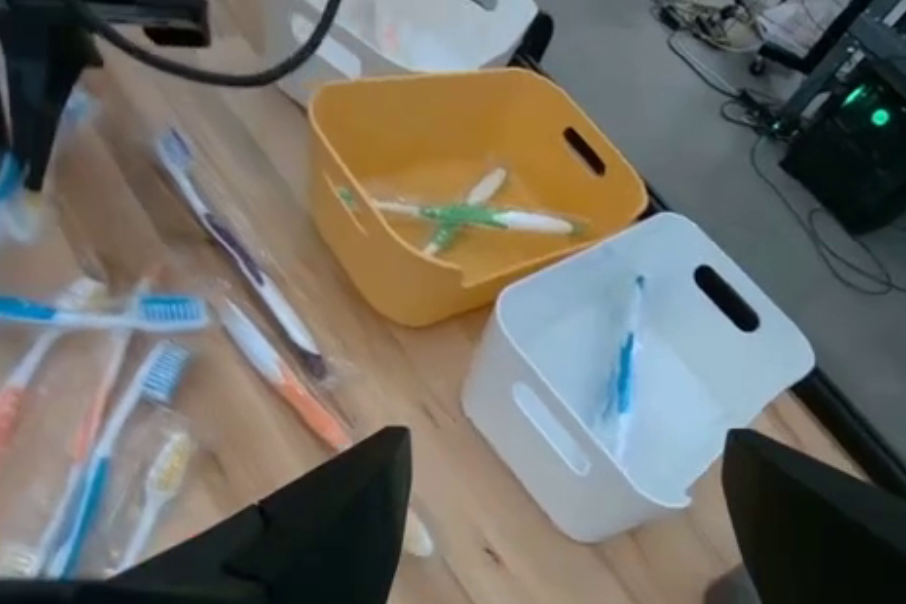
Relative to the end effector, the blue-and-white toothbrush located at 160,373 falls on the left.
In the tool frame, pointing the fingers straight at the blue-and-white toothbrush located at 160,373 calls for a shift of 18 cm left and 6 cm down.
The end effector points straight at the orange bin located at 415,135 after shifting 8 cm left and 4 cm up.
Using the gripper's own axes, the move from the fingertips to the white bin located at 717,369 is 14 cm right, 12 cm down and 32 cm forward.
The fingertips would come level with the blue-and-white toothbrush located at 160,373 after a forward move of 18 cm.
